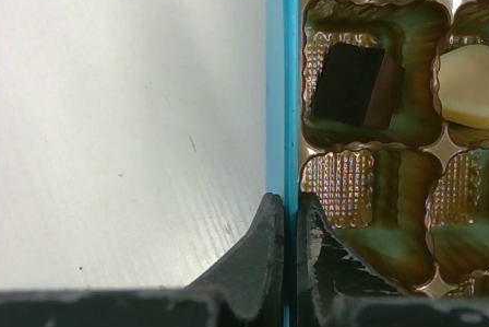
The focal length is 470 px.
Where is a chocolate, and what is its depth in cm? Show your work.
Pixel: (358, 90)
Edges: (320, 74), (400, 96)
Size in pixels = √((400 - 320)² + (96 - 74)²) = 83 px
Physical size ≈ 3.3 cm
Distance = focal length × physical size / size in pixels = 470 × 3.3 / 83 = 18.7 cm
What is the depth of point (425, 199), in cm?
19.1
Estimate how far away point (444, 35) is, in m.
0.184
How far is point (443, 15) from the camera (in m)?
0.184
